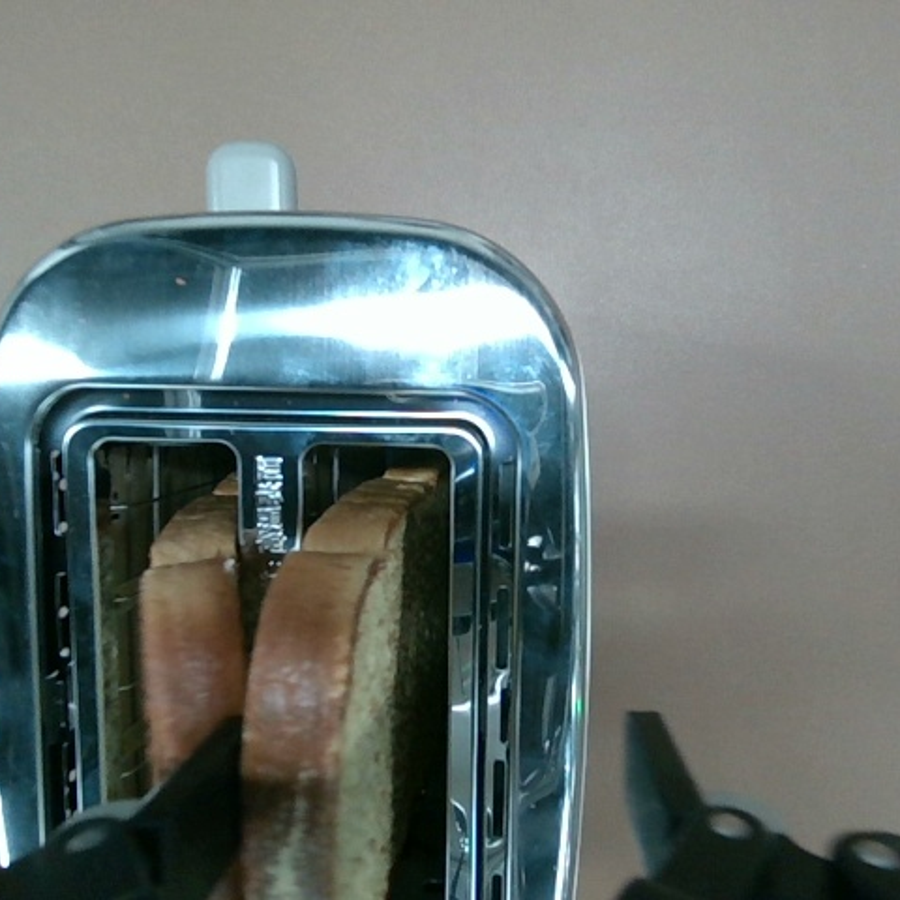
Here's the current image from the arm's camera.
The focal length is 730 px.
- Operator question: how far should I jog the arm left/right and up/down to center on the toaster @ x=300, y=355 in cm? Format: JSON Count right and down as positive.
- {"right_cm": -3.3, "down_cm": -8.5}
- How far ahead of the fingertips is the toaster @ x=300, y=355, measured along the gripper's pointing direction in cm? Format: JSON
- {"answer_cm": 1.2}
